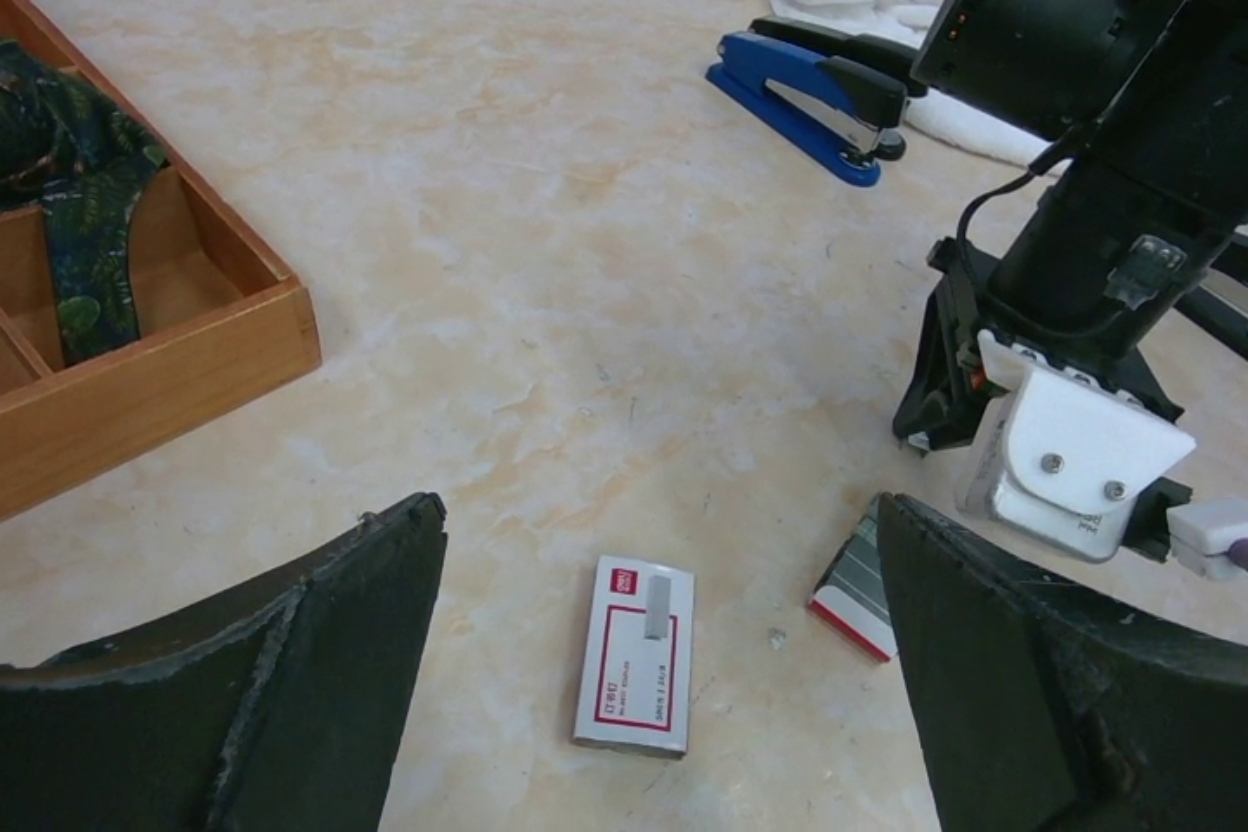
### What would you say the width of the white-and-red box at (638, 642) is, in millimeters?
approximately 38 millimeters

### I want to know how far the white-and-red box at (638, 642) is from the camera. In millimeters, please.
approximately 271 millimeters

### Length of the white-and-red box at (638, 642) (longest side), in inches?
approximately 2.7 inches

